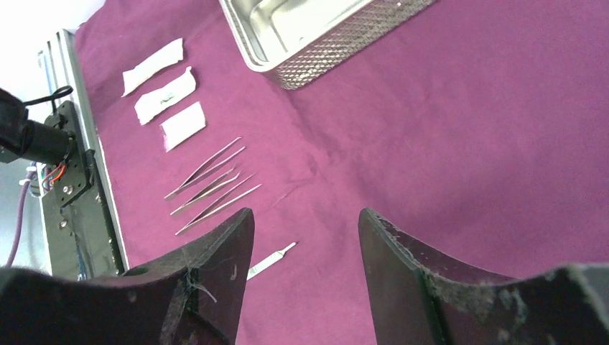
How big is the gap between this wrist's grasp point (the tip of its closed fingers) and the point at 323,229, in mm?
185

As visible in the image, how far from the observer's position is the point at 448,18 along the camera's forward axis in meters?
0.337

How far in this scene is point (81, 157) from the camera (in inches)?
19.83

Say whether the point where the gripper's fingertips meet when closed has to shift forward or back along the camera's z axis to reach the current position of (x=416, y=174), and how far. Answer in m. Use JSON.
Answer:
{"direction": "forward", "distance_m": 0.159}

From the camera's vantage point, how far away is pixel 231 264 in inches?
4.23

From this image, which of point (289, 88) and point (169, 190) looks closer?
point (289, 88)

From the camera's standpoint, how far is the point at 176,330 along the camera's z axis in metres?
0.064

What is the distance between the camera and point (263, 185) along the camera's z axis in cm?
37.0

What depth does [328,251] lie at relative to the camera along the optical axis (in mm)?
322

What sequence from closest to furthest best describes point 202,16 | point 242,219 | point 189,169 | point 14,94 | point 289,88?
1. point 242,219
2. point 289,88
3. point 189,169
4. point 202,16
5. point 14,94

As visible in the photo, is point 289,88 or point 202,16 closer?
point 289,88

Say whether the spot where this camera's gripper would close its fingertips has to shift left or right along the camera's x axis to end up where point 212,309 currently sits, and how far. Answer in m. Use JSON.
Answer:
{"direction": "left", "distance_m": 0.026}

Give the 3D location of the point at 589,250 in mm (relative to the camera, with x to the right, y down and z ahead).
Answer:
(225, 59, 245)

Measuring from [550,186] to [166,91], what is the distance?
0.489 m

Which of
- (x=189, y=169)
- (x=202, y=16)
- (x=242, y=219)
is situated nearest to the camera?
(x=242, y=219)

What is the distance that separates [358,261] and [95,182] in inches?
17.02

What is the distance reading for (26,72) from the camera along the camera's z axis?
2.176 feet

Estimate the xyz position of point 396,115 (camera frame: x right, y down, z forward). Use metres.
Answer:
(0.095, -0.065, 0.331)

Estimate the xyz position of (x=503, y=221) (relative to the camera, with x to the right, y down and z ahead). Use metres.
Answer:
(0.172, 0.040, 0.271)

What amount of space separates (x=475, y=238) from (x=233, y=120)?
0.311 meters

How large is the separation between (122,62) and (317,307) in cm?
52.2

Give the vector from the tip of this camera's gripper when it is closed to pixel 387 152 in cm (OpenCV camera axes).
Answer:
(8.4, -4.3, 17.6)

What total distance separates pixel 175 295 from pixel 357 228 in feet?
0.875

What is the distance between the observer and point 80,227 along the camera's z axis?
47.4cm

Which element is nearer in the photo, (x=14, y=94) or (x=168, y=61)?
(x=168, y=61)

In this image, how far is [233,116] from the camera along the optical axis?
1.362 ft

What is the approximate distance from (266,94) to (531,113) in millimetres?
291
